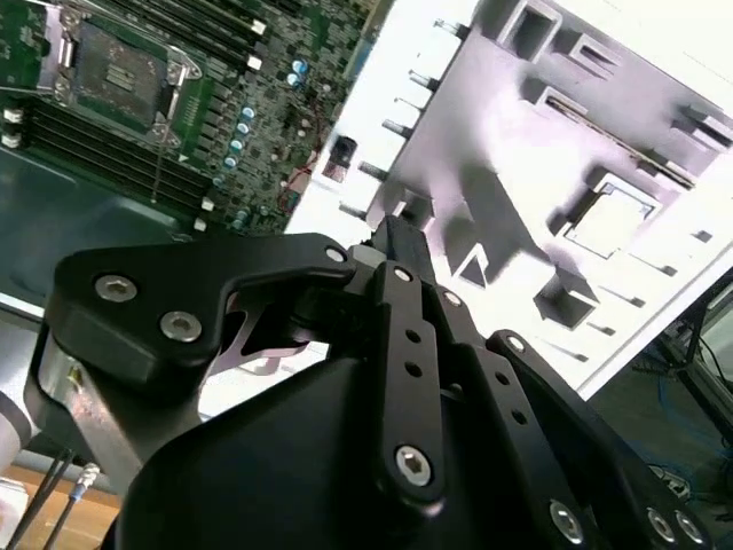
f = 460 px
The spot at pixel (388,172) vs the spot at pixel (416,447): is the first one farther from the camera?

yes

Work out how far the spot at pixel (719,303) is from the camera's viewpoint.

around 124.2 centimeters

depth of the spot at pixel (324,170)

around 19.7 centimeters

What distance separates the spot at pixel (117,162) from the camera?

around 35.3 centimeters

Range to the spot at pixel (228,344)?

around 9.9 centimeters

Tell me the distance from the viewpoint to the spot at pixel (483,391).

around 9.1 centimeters

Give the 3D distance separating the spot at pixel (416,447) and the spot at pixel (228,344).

around 4.9 centimeters

